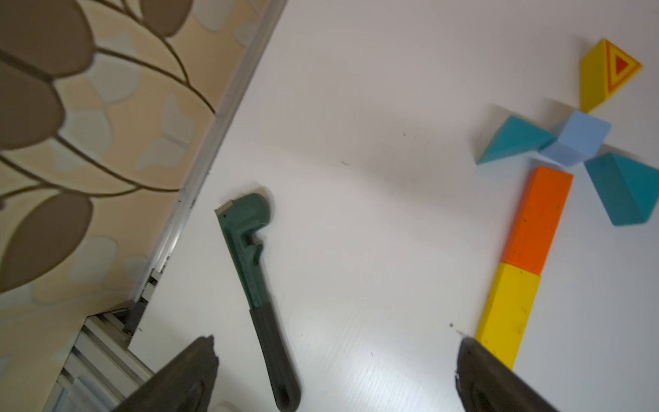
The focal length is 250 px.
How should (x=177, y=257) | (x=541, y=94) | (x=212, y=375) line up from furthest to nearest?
1. (x=177, y=257)
2. (x=541, y=94)
3. (x=212, y=375)

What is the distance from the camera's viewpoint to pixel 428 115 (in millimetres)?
268

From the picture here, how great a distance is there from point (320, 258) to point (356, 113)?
16.2cm

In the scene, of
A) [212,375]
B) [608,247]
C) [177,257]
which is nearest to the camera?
[212,375]

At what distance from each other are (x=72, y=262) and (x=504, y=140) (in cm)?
46.9

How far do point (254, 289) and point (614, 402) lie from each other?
1.108 ft

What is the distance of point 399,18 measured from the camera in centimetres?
29.3

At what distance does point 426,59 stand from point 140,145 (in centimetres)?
34.1

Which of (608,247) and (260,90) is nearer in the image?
(608,247)

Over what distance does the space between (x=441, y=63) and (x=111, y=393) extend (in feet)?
1.77

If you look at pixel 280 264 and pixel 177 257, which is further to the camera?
pixel 177 257

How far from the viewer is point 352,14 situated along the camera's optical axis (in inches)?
12.21

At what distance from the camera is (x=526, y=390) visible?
0.217ft

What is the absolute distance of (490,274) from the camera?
23.1cm

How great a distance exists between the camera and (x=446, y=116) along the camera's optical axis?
26.3 cm

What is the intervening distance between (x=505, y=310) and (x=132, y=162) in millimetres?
416

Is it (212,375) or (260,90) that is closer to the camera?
(212,375)

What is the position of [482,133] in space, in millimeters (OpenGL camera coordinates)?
(157, 69, -251)

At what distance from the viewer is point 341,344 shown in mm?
257

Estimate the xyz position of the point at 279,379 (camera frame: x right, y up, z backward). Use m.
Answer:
(-0.052, -0.168, -0.253)

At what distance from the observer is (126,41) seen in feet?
0.81

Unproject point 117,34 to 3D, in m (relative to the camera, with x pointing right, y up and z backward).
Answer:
(-0.197, 0.149, -0.238)

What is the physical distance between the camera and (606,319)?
0.20m
